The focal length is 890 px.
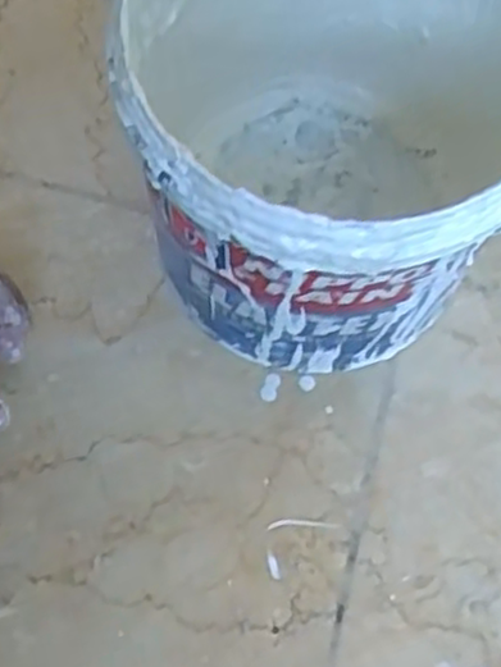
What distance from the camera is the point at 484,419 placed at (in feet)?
1.558

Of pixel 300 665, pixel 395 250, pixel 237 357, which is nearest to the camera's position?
pixel 395 250

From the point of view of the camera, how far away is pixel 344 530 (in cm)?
45.7

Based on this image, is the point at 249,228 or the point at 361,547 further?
the point at 361,547

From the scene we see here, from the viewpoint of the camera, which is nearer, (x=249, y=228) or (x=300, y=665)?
(x=249, y=228)

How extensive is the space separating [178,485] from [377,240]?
8.17 inches

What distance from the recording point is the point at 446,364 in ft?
1.588

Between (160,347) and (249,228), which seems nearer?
(249,228)

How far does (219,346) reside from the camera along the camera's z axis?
1.594ft

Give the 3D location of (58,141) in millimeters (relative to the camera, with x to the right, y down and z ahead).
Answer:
(-113, -113, 516)

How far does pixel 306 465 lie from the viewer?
467 mm

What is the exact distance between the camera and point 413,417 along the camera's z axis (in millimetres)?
475

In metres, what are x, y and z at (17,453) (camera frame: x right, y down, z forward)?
(-0.123, 0.063, 0.466)

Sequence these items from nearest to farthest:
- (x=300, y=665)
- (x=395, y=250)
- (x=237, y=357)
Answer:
(x=395, y=250) → (x=300, y=665) → (x=237, y=357)

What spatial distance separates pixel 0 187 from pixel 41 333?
94 mm

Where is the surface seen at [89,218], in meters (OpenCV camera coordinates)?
(-0.093, -0.066, 0.505)

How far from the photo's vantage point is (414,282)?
36.9 cm

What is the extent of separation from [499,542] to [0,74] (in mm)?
389

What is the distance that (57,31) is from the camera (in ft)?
1.757

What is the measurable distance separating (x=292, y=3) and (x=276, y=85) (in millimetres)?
67

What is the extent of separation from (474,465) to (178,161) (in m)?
0.247

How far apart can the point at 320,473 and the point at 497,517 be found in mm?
92

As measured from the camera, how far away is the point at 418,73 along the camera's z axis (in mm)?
497
